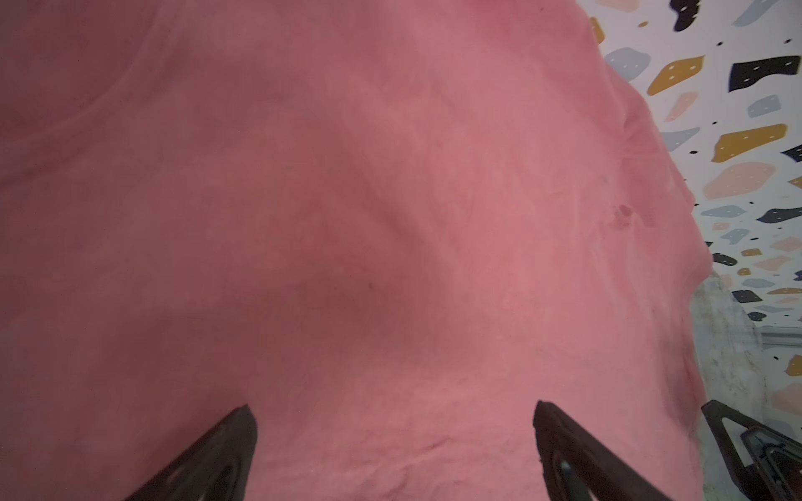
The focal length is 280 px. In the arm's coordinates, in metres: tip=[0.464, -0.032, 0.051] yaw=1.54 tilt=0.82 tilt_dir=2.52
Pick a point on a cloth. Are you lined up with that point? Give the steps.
Cloth: pixel (346, 216)
Going straight down, the gripper lands at: (349, 399)
Error right in the image ≈ -0.005 m
Error up in the image ≈ 0.079 m
Image right, in the arm's axes = (cos(yaw), sin(yaw)) = (cos(1.54), sin(1.54)) = (0.031, 1.000)
Image up, in the arm's axes = (-sin(yaw), cos(yaw)) = (-1.000, 0.031)
Move = error right * image right + error up * image up = -0.005 * (0.031, 1.000) + 0.079 * (-1.000, 0.031) = (-0.079, -0.003) m
Target = tip + move = (0.464, -0.032) + (-0.079, -0.003) = (0.385, -0.035) m
Distance to move = sqrt((-0.079)^2 + (-0.003)^2) = 0.079 m
Lined up (within 0.02 m)? 0.079 >= 0.02, so no
